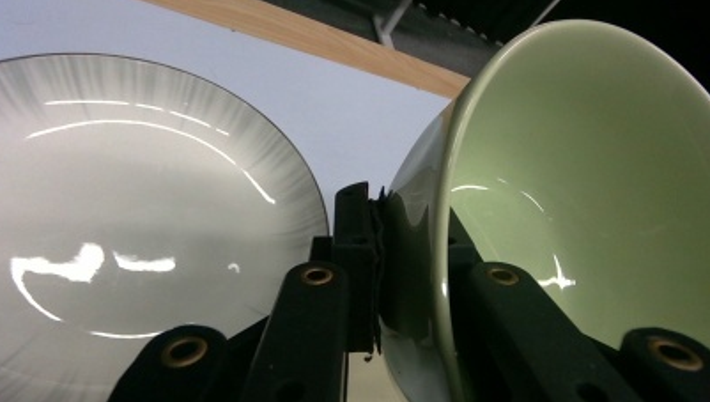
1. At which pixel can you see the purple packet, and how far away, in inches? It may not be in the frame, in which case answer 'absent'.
absent
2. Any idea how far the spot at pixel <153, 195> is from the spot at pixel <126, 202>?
0.5 inches.
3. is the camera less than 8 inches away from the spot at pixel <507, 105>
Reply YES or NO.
YES.
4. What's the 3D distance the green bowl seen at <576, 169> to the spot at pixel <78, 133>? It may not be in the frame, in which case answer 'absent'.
9.5 inches.
